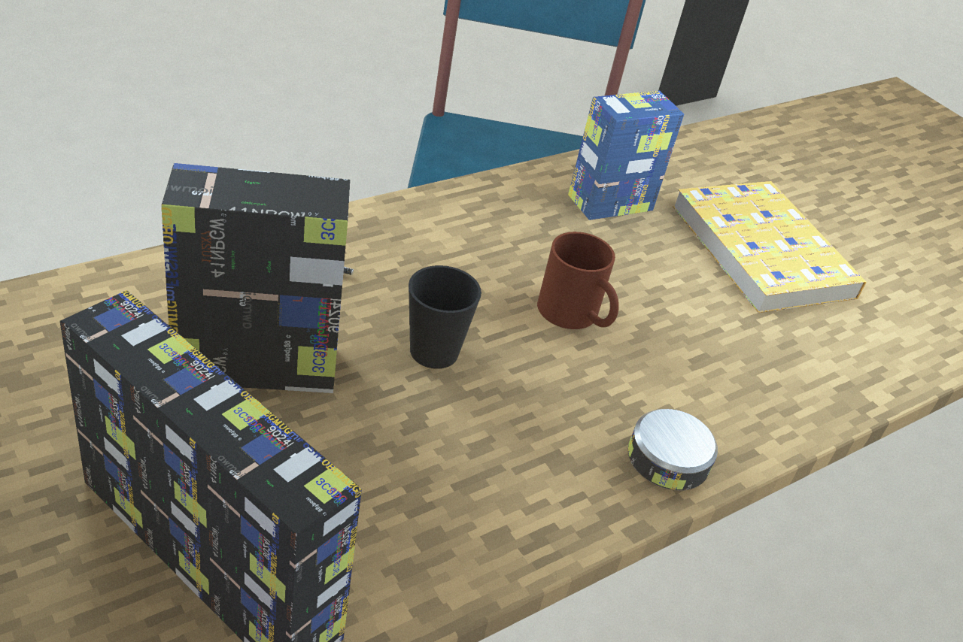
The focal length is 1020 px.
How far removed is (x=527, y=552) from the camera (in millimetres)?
924

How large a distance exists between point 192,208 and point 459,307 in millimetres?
323

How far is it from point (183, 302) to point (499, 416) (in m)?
0.333

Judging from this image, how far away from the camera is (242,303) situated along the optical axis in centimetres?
94.7

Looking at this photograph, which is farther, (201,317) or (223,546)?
(201,317)

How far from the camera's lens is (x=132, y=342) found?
77.2cm

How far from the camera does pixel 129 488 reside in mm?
835

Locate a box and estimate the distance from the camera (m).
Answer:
[624,153], 1.283 m

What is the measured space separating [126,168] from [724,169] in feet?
6.146

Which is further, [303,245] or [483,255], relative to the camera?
[483,255]

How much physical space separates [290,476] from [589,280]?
0.512 meters

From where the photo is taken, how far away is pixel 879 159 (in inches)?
62.53

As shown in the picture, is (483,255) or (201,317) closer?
(201,317)

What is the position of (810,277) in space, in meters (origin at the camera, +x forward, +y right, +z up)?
(1.269, 0.410, 0.055)

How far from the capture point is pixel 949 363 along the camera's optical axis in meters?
1.229

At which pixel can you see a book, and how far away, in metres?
(767, 246), 1.304 metres

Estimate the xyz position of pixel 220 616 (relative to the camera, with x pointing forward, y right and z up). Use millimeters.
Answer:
(822, -211, -239)

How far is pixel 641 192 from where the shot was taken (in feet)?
4.408

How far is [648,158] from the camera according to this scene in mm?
1307
